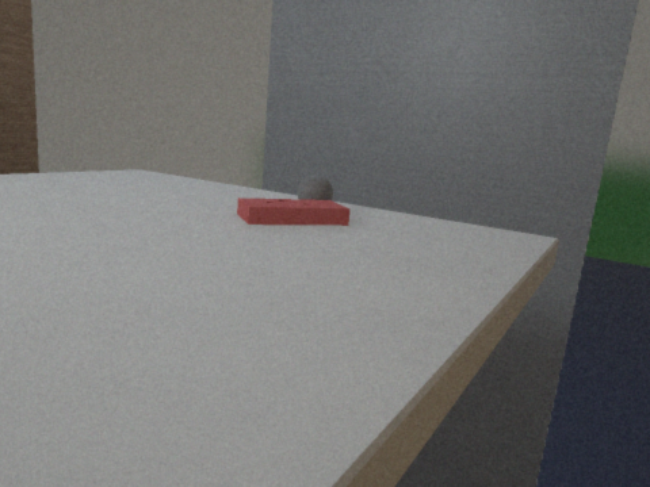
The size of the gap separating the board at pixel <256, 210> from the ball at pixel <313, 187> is 0.2 in.
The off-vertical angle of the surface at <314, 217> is 0°.
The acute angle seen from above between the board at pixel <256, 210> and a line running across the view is 21°.
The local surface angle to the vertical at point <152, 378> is 90°.
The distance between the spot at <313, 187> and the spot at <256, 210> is 3.9 in.
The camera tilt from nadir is 77°.
